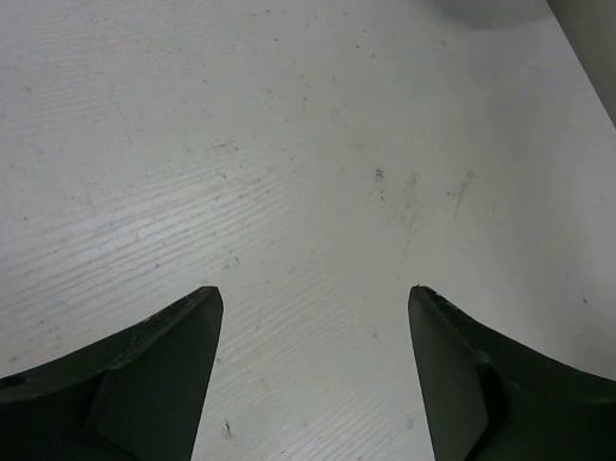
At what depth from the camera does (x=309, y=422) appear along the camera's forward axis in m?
0.262

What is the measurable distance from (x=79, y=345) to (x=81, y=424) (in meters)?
0.171

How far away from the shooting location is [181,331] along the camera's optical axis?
11.3 cm

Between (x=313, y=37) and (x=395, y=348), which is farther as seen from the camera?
(x=313, y=37)

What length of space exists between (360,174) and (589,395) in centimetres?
28.0

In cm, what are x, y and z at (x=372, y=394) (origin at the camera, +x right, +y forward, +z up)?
(4.0, 28.6, -10.3)

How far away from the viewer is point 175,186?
265 mm

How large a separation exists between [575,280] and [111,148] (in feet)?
1.321

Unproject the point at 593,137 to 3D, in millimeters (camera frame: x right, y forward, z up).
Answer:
(323, 513, 105)

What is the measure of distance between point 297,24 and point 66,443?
0.334 meters

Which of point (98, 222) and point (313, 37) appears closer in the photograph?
point (98, 222)

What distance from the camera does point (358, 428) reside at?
27.5cm

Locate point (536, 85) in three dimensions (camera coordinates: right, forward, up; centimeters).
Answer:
(24.1, 48.4, 15.3)

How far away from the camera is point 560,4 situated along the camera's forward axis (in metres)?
0.565

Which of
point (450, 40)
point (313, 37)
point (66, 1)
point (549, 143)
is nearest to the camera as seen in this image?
point (66, 1)

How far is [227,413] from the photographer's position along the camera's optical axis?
0.243m

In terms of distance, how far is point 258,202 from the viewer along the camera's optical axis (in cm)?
28.7

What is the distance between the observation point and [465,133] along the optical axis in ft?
1.323

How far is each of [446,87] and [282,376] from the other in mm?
289

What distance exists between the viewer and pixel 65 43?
26.0cm

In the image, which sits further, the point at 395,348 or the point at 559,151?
the point at 559,151

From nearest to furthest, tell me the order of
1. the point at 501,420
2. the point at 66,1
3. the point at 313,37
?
the point at 501,420
the point at 66,1
the point at 313,37

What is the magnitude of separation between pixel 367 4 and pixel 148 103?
0.709 feet
